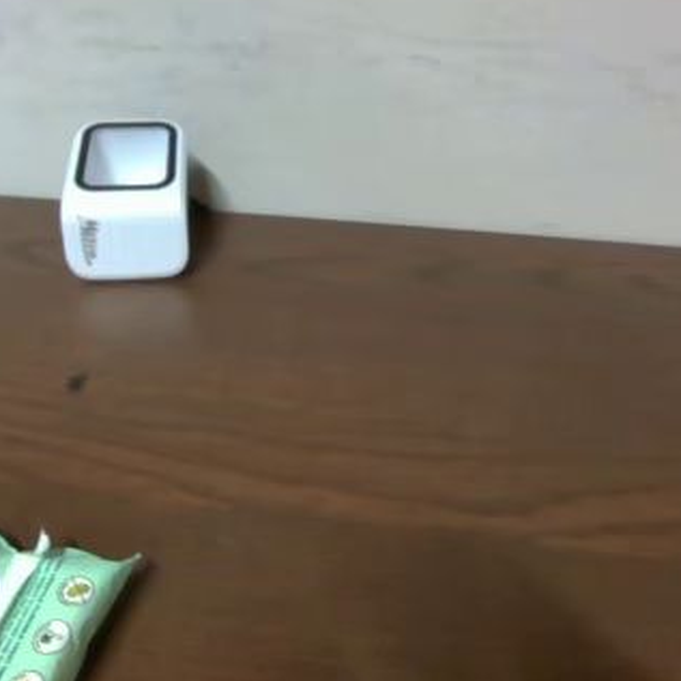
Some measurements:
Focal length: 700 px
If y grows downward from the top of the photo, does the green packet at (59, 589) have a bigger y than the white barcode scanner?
yes
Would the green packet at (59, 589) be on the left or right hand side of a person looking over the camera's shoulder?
left
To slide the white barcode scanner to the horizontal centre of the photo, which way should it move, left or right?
right
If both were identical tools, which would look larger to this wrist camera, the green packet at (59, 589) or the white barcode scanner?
the green packet
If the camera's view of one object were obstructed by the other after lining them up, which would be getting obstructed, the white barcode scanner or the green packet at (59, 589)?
the white barcode scanner
